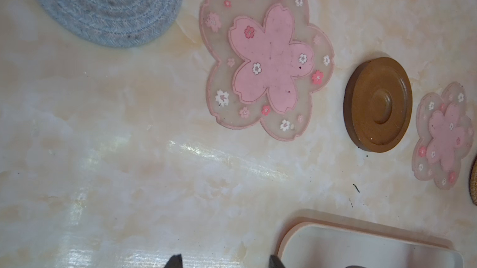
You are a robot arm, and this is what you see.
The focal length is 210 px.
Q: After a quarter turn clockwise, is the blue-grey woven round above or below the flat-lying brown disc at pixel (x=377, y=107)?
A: Above
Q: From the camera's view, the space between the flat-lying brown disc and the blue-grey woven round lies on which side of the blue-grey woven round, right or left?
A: Right
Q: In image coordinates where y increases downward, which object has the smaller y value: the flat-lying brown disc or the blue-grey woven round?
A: The blue-grey woven round
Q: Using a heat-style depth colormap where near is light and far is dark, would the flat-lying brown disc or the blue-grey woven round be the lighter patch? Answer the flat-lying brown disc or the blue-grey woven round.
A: The blue-grey woven round
